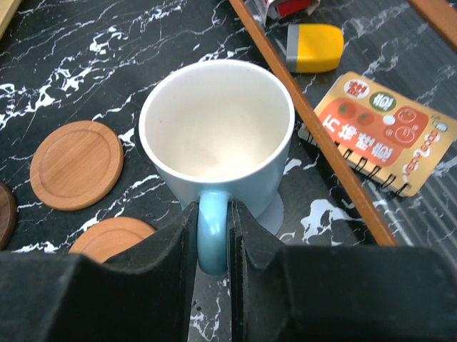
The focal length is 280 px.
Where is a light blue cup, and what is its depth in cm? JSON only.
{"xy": [216, 121], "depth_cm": 19.3}
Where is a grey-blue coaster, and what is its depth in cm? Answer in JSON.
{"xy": [275, 210], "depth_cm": 23.4}
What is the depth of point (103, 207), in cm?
25.0
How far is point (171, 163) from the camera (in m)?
0.18
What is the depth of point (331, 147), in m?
0.22
